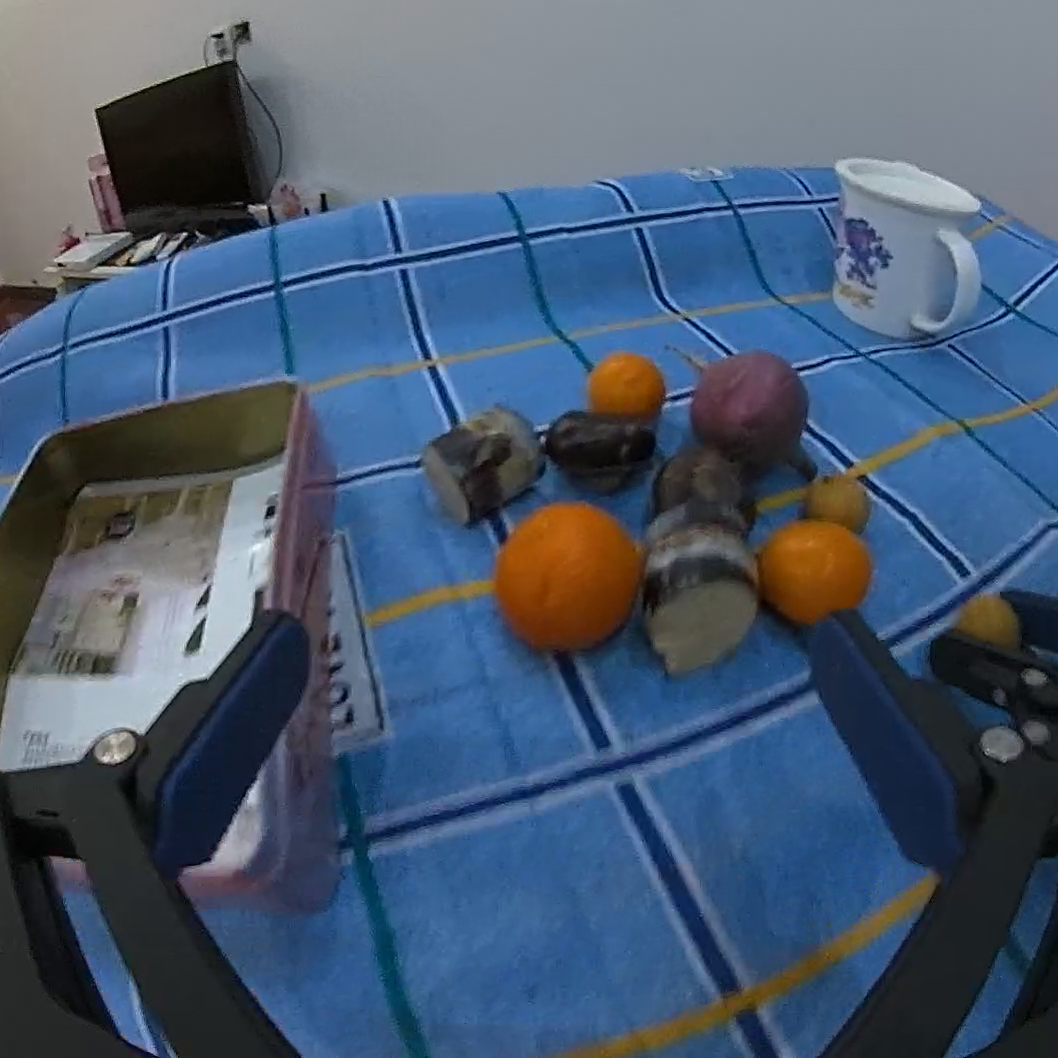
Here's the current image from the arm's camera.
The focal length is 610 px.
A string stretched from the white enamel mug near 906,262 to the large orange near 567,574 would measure 29 cm.
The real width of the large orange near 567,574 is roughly 5 cm.
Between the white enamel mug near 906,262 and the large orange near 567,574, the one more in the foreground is the large orange.
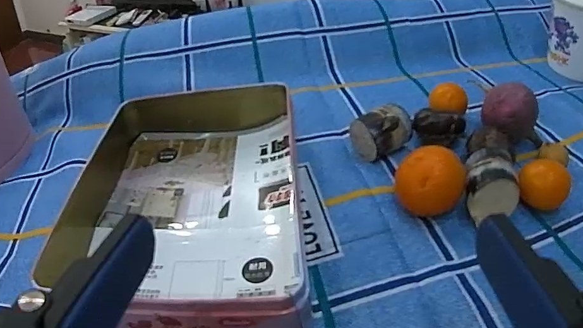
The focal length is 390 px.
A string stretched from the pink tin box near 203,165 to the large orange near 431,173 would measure 18 cm.
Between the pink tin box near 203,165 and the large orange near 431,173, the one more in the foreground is the large orange.
